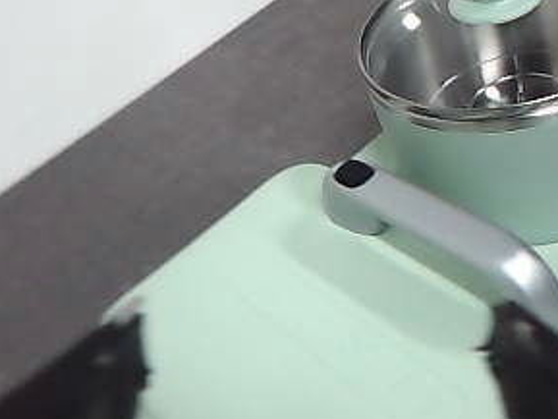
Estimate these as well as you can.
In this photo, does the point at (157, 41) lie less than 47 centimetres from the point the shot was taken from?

no

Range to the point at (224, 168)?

26.9 inches

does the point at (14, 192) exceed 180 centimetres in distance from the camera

no

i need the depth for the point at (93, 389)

4.1 inches

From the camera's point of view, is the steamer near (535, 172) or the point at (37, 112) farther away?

the point at (37, 112)

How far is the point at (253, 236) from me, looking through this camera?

19.2 inches

